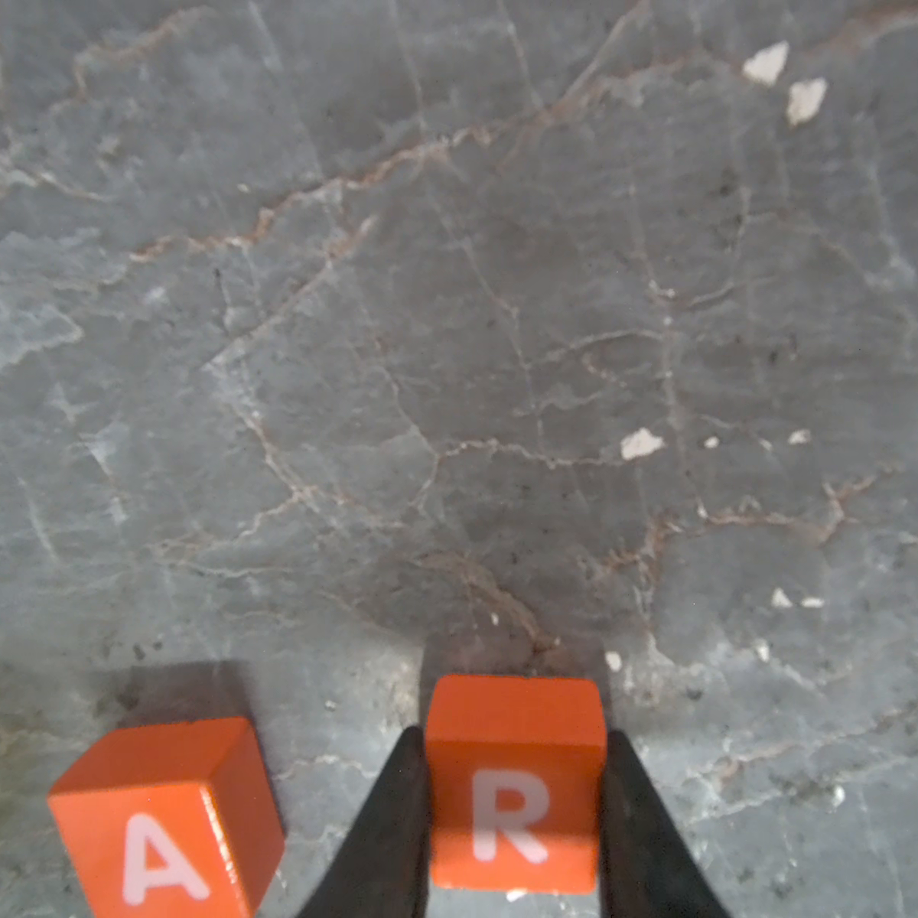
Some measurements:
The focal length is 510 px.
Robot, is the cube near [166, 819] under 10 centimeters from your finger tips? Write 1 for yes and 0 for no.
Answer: 1
